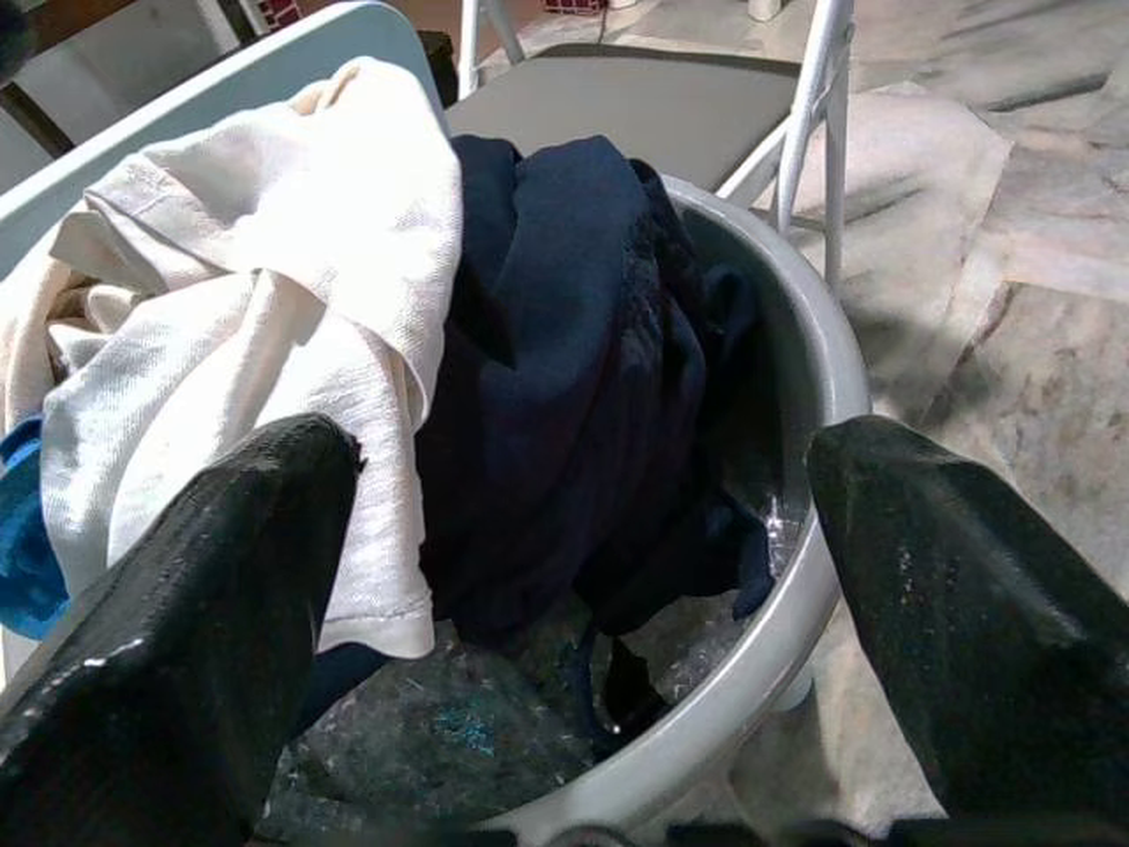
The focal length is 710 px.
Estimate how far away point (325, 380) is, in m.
0.14
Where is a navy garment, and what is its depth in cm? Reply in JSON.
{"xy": [561, 459], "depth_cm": 17.9}
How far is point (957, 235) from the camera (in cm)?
103.2
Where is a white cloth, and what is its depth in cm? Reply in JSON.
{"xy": [253, 274], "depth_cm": 15.6}
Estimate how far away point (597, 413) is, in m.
0.19
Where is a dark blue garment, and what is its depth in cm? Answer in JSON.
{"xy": [32, 592], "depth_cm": 18.0}
